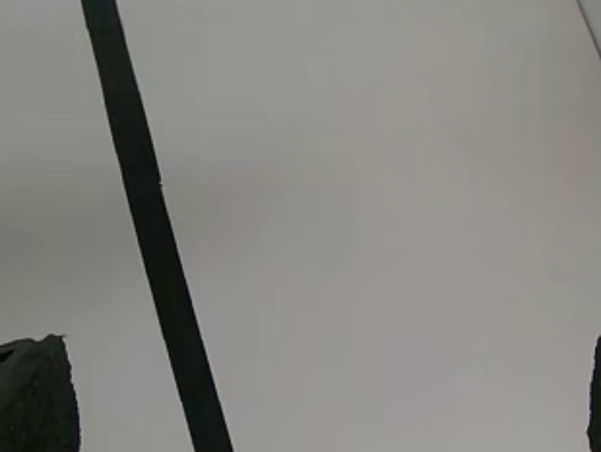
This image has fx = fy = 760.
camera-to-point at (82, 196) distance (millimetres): 416
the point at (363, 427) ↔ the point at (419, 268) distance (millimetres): 97
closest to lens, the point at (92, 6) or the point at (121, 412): point at (121, 412)
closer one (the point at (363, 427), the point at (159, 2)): point at (363, 427)
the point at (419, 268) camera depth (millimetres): 429
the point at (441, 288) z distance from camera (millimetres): 426
